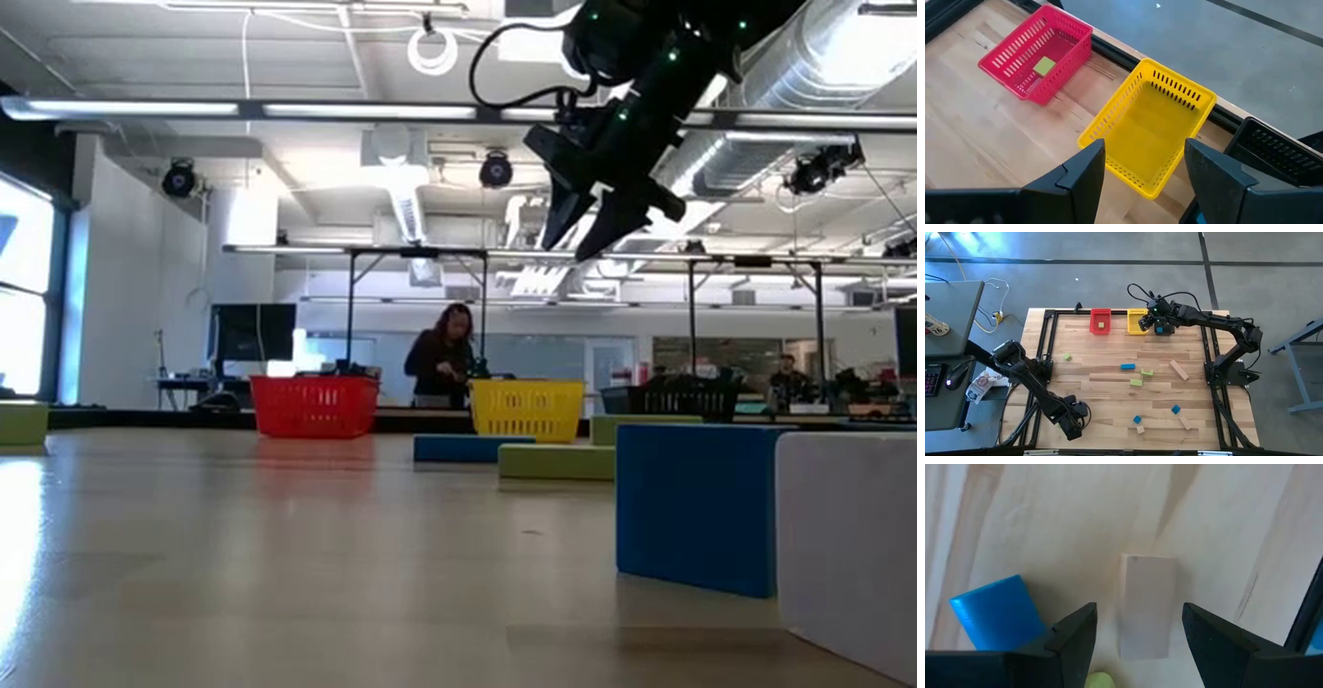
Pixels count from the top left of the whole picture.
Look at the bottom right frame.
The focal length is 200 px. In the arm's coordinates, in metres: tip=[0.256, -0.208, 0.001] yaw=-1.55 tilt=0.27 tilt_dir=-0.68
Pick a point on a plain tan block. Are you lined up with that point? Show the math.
Plain tan block: pixel (1147, 606)
Going straight down, the gripper lands at: (1139, 607)
Error right in the image ≈ 0.005 m
Error up in the image ≈ 0.001 m
Image right, in the arm's axes = (cos(yaw), sin(yaw)) = (cos(-1.55), sin(-1.55)) = (0.021, -1.000)
Image up, in the arm's axes = (-sin(yaw), cos(yaw)) = (1.000, 0.021)
Move = error right × image right + error up × image up = 0.005 × (0.021, -1.000) + 0.001 × (1.000, 0.021) = (0.001, -0.005) m
Target = tip + move = (0.256, -0.208) + (0.001, -0.005) = (0.257, -0.213) m
Distance to move = √(0.001² + (-0.005)²) = 0.005 m
Lined up (within 0.02 m)? 0.005 < 0.02, so yes
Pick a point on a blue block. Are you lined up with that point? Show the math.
Blue block: pixel (996, 613)
Going straight down, the gripper lands at: (1139, 607)
Error right in the image ≈ -0.073 m
Error up in the image ≈ 0.006 m, ignoring height (the point only appears below the landing spot because of the viewpoint)
Image right, in the arm's axes = (cos(yaw), sin(yaw)) = (cos(-1.55), sin(-1.55)) = (0.021, -1.000)
Image up, in the arm's axes = (-sin(yaw), cos(yaw)) = (1.000, 0.021)
Move = error right × image right + error up × image up = -0.073 × (0.021, -1.000) + 0.006 × (1.000, 0.021) = (0.004, 0.073) m
Target = tip + move = (0.256, -0.208) + (0.004, 0.073) = (0.260, -0.135) m
Distance to move = √(0.004² + 0.073²) = 0.073 m
Lined up (within 0.02 m)? 0.073 ≥ 0.02, so no
